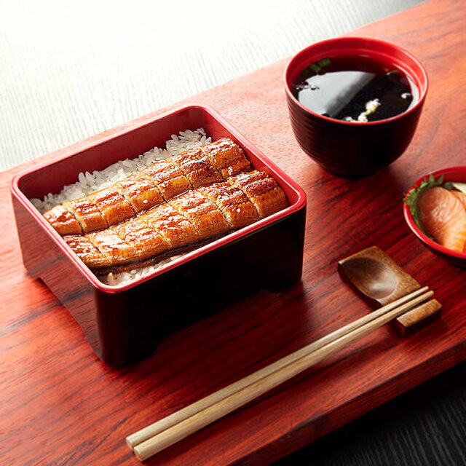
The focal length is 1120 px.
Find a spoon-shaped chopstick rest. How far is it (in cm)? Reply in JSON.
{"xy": [386, 286], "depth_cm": 69.1}
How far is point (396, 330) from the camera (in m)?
0.675
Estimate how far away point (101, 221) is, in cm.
65.9
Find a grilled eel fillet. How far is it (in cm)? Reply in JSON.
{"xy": [182, 223], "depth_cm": 65.4}
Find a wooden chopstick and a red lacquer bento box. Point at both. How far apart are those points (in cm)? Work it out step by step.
Wooden chopstick: at (262, 381), depth ~ 64.2 cm
Red lacquer bento box: at (175, 280), depth ~ 63.2 cm
Difference in the image plane ~ 7.7 cm
Depth difference = 64.2 - 63.2 = 1.0 cm
Total distance = sqrt(difference in the image plane**2 + depth difference**2) = sqrt(7.7**2 + 1.0**2) = 7.8 cm
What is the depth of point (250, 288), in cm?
68.2
